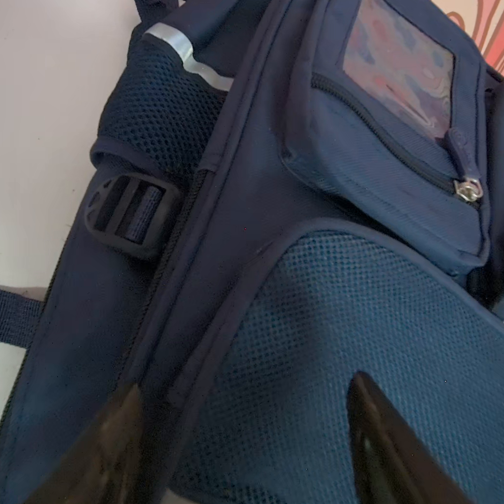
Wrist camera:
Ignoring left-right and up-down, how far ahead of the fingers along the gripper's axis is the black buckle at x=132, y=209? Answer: 2.6 inches.
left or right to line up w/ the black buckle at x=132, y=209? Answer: Left.
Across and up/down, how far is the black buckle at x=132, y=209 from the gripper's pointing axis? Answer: Left: 1.7 inches, then up: 1.0 inches.
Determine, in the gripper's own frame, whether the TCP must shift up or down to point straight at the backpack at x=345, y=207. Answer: Up.
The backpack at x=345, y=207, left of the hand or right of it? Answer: Right.
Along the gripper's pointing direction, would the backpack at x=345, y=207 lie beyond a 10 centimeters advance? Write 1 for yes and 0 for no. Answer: 0
